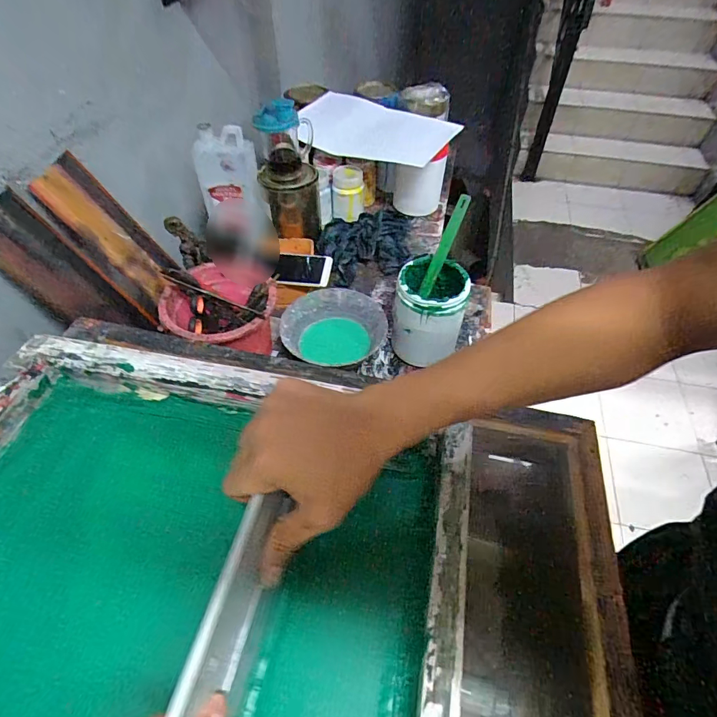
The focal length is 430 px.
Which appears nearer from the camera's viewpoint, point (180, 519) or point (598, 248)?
point (180, 519)

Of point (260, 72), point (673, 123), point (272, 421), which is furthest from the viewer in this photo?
point (673, 123)

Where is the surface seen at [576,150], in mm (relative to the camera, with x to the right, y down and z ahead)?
(1167, -1116, 2315)

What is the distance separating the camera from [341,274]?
788 millimetres

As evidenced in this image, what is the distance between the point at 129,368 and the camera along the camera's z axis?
1.378ft

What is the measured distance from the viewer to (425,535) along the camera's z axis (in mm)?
347

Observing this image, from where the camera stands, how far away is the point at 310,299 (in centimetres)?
68.3

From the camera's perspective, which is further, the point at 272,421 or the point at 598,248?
the point at 598,248

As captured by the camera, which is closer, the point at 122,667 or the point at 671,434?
the point at 122,667

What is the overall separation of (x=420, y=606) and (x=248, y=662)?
0.419 feet

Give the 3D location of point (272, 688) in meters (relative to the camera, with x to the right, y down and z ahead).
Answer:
(-0.058, 0.220, 0.288)

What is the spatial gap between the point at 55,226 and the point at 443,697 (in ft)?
2.19

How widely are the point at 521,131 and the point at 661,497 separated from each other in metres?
1.88

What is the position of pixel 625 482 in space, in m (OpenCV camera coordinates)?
(0.892, 0.414, 1.442)

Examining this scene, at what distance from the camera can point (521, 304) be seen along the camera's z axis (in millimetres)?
1913

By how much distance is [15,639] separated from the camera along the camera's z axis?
312mm

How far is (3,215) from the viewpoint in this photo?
0.49 meters

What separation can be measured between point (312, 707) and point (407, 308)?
44.2 centimetres

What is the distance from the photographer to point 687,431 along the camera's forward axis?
141.4 centimetres

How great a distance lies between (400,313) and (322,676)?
1.442ft

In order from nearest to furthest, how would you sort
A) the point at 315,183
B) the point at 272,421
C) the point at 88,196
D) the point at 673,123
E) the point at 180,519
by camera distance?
the point at 272,421
the point at 180,519
the point at 88,196
the point at 315,183
the point at 673,123

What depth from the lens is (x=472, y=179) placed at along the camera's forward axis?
2.54 metres

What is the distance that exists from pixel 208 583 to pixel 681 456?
1604 millimetres
